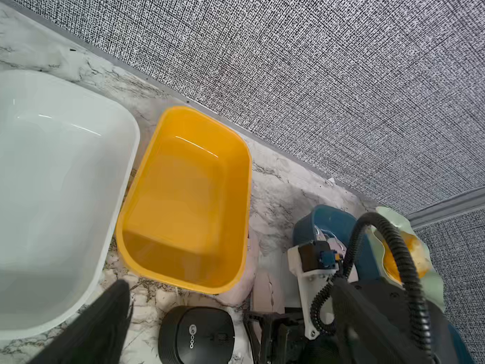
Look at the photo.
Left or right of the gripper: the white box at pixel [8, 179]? left
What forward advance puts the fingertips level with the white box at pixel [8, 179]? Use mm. 163 millimeters
